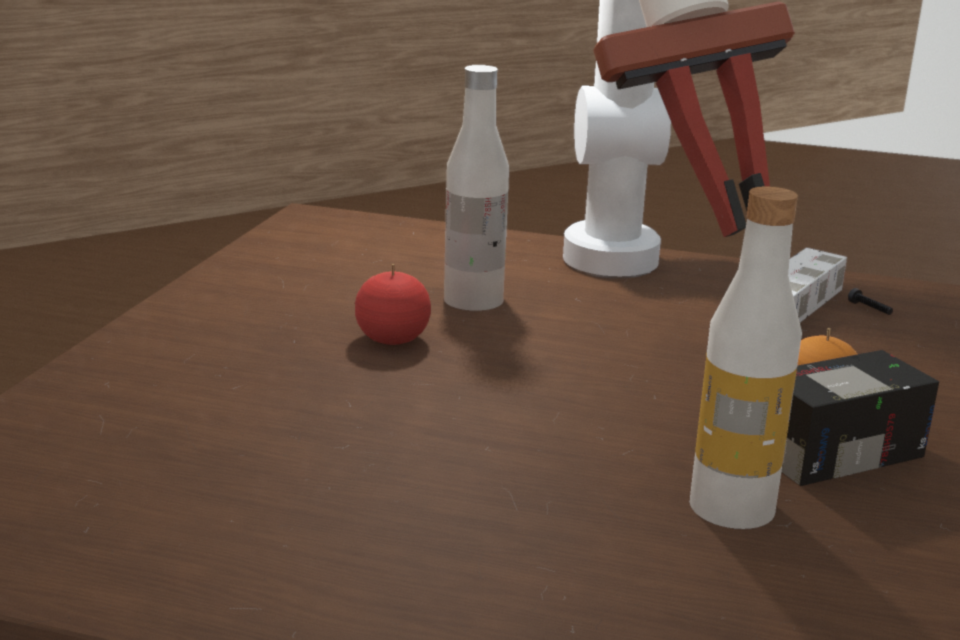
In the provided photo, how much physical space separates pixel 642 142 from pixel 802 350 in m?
0.336

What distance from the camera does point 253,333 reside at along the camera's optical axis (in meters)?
1.102

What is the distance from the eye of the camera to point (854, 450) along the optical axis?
88.7 cm

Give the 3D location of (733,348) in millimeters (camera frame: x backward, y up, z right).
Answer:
(-776, -19, 165)

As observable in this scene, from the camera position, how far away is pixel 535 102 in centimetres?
480.8

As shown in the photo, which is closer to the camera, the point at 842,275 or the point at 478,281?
the point at 478,281

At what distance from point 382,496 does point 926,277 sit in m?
3.381

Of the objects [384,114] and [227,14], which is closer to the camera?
[227,14]

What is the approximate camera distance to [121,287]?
3546 millimetres

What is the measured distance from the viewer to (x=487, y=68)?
111.0cm

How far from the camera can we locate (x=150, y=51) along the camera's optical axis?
12.679ft

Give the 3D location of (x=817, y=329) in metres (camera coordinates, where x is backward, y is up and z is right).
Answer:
(-1.155, -0.009, 0.327)

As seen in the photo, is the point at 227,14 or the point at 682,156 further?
the point at 682,156

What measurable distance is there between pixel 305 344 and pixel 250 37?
10.417ft

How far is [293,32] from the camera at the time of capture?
412.0 centimetres

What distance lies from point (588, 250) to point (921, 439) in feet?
1.456

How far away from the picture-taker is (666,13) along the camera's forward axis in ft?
2.683
